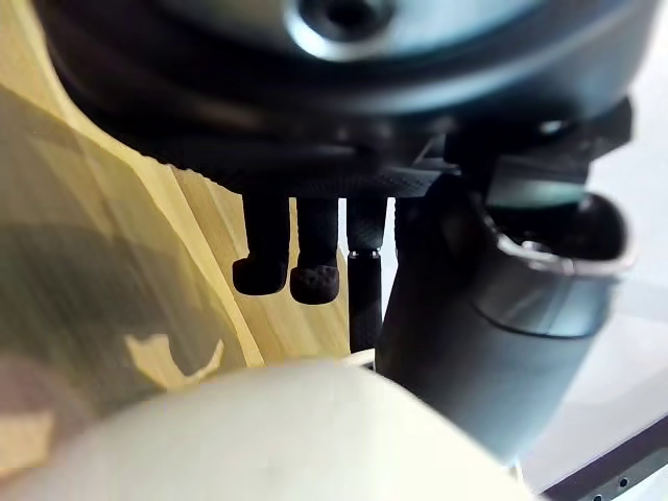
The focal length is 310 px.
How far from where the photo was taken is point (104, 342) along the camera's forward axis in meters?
0.10

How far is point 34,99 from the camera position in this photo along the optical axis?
0.374 ft

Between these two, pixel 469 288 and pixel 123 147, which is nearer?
pixel 469 288

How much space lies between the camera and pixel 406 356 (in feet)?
0.21

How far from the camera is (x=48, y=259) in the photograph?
9.6 centimetres

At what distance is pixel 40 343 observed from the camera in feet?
0.27

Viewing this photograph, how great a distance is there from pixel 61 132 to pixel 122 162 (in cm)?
2.7

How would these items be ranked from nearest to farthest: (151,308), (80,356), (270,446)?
1. (270,446)
2. (80,356)
3. (151,308)

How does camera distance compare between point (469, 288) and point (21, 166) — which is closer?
point (469, 288)

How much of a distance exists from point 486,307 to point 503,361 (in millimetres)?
11

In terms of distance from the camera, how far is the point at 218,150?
2.26 inches

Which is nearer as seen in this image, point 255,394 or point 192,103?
point 192,103

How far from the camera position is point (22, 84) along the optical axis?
11.0 cm

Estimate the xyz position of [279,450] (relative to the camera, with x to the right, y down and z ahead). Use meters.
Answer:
(-0.015, 0.040, 0.068)

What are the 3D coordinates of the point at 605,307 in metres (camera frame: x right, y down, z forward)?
(0.040, 0.006, 0.049)

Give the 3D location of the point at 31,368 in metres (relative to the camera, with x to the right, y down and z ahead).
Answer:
(-0.081, 0.026, 0.079)

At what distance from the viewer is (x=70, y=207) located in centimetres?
11.2

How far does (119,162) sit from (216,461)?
14.2cm

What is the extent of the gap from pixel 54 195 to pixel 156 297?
5.1 centimetres

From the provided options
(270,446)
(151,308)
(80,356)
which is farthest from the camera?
(151,308)

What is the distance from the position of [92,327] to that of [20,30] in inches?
4.96

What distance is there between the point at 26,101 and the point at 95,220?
0.05 m

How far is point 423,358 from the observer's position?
0.06 m
